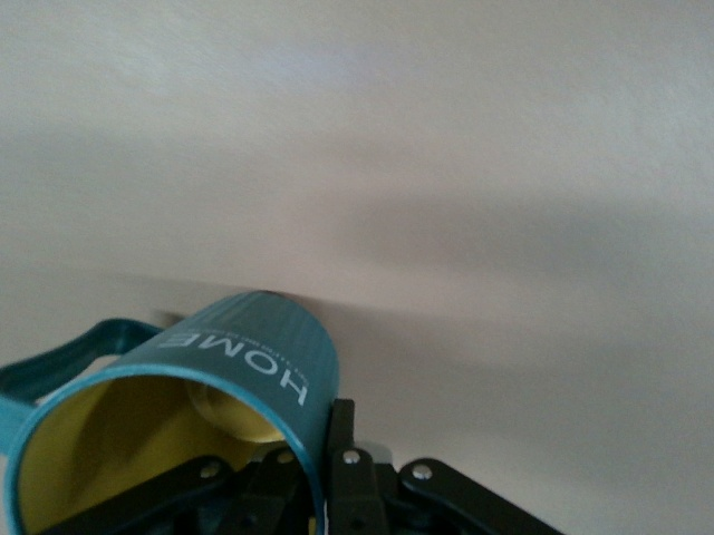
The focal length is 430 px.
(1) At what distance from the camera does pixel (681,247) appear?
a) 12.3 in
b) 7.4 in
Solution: b) 7.4 in
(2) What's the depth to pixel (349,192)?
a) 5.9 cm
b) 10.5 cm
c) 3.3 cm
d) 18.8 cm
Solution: d) 18.8 cm
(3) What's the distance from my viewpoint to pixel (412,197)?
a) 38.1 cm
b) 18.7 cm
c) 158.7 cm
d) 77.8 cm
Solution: b) 18.7 cm
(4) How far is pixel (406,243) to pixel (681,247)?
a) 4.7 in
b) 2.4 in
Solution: a) 4.7 in
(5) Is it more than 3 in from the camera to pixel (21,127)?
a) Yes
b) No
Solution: a) Yes
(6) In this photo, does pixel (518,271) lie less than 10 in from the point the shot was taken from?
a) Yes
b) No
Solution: a) Yes
